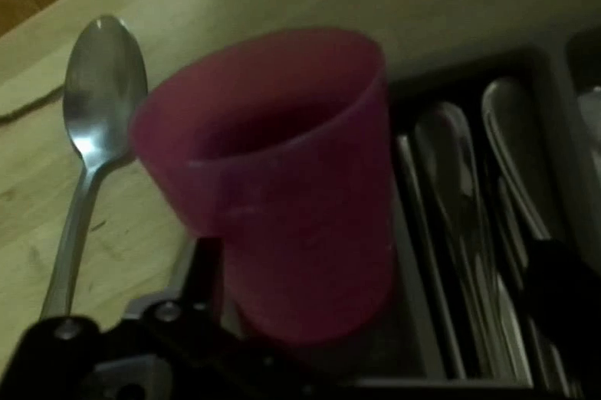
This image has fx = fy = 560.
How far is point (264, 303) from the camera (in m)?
0.168
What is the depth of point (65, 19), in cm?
26.7
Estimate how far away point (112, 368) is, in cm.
10.9
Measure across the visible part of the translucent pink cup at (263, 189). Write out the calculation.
Actual size ≈ 6.3 cm
Opposite edges: (165, 196), (390, 181)
Size in the image = √((390 − 165)² + (196 − 181)²) = 225 px
